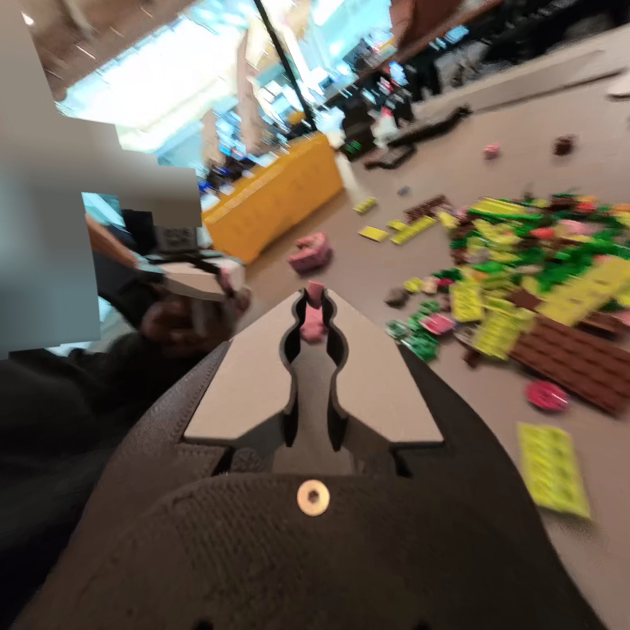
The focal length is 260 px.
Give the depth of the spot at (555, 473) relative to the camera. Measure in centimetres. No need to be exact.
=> roughly 11 cm
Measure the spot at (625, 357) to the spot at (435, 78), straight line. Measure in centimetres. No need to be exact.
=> roughly 269 cm
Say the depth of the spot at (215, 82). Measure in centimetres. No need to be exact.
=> roughly 477 cm
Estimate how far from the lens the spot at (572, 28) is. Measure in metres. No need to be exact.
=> roughly 1.45 m
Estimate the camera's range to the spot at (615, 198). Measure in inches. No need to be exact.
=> roughly 8 in
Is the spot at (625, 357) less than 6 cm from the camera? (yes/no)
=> no
